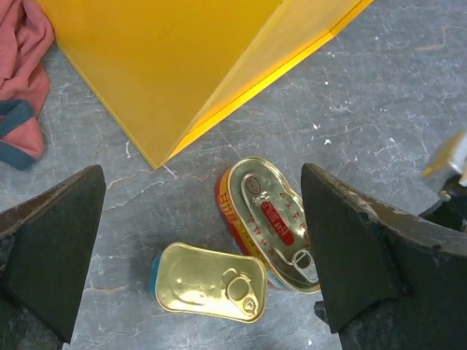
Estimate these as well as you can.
Prompt: How long is it, the tin at (197,280) in centimeters? Format: JSON
Response: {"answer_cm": 10.4}

Prompt: Compute the depth of the tin at (197,280) in camera coordinates. (in centimeters) Format: JSON
Response: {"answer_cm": 31.2}

